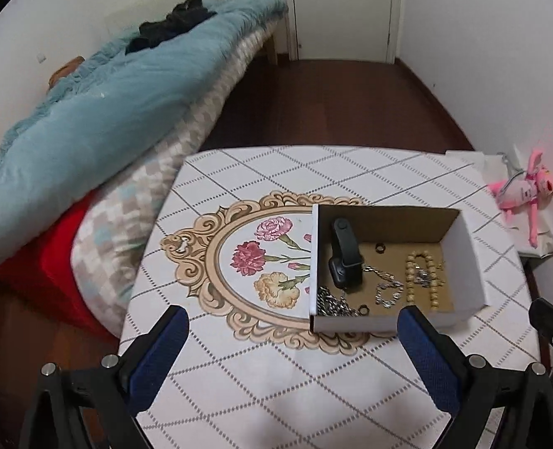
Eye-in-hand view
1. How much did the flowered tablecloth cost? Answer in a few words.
Can't tell from the photo.
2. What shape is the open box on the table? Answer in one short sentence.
The box is rectangular.
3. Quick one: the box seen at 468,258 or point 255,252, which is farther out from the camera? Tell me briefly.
The farther one is point 255,252.
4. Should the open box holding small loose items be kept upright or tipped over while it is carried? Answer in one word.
Upright
